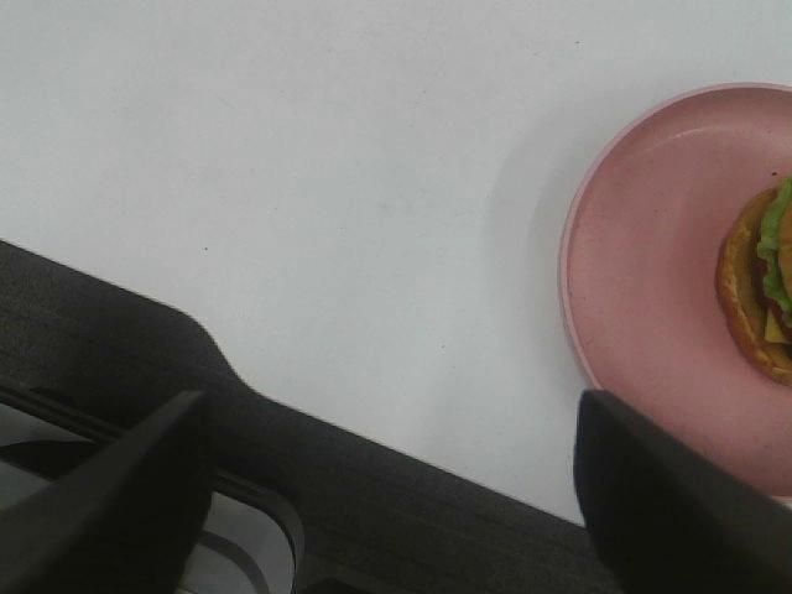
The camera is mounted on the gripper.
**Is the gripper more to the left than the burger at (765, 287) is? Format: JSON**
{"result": true}

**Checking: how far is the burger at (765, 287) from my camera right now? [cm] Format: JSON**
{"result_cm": 26.8}

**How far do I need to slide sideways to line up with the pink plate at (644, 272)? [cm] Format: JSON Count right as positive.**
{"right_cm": 13.1}

